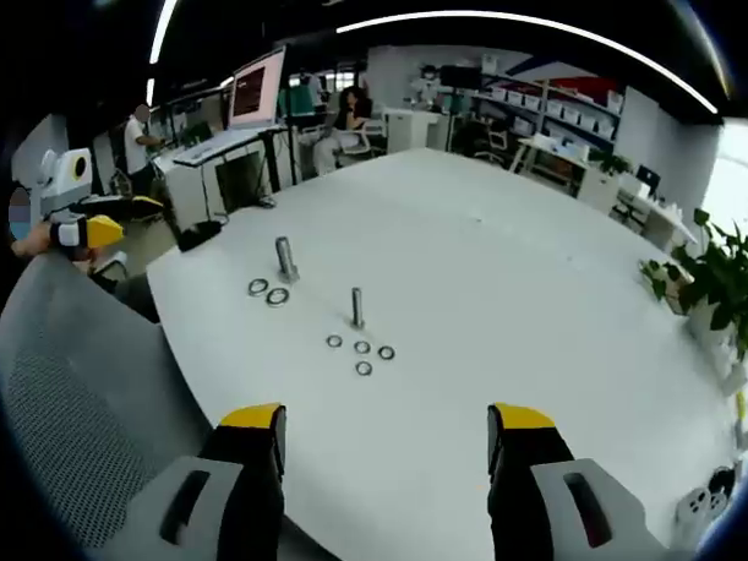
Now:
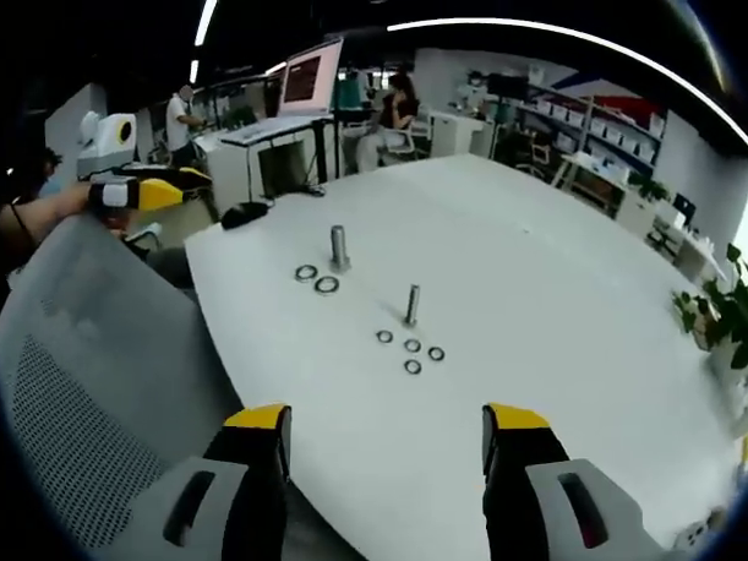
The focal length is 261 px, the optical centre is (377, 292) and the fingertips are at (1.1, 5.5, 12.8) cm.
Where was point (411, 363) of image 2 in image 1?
[362, 365]
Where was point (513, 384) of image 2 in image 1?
[473, 376]
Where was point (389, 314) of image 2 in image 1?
[339, 318]
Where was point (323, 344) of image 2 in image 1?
[277, 356]
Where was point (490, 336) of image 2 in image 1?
[442, 330]
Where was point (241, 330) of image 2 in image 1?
[203, 351]
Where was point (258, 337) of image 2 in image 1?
[218, 356]
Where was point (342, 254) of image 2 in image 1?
[289, 264]
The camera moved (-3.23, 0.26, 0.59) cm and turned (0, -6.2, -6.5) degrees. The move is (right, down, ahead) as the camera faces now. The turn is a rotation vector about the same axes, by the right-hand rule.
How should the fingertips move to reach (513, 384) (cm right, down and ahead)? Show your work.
Match in image 1: (473, 376)
Lens distortion: too large to triangulate
Estimated depth ≈ 25.0 cm
Right of the camera ≈ 15.2 cm
Down from the camera ≈ 10.2 cm
From the fingertips = (right, down, depth) - fingertips = (15.2, 10.2, 25.0) - (1.1, 5.5, 12.8) = (14.1, 4.7, 12.2) cm
Between the fingers? no
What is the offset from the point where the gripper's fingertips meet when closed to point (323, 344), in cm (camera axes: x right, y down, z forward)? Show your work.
Match in image 1: (277, 356)
Lens distortion: too large to triangulate
Estimated depth ≈ 28.8 cm
Right of the camera ≈ -6.1 cm
Down from the camera ≈ 5.9 cm
From the fingertips = (right, down, depth) - fingertips = (-6.1, 5.9, 28.8) - (1.1, 5.5, 12.8) = (-7.2, 0.4, 16.0) cm
Between the fingers? no
